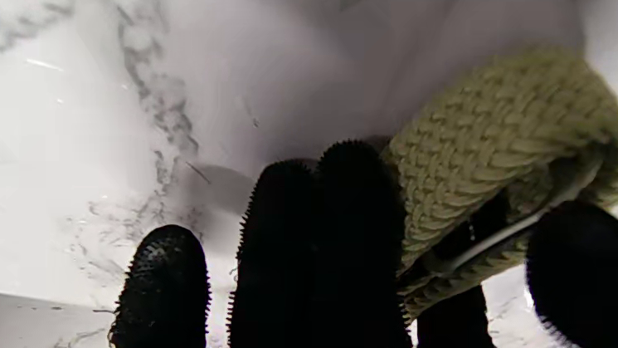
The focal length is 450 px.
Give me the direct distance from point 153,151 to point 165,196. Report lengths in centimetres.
About 1.8 centimetres.
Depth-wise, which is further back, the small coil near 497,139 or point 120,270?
point 120,270
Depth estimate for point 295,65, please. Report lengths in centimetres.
The camera is 10.6 centimetres from point 295,65.
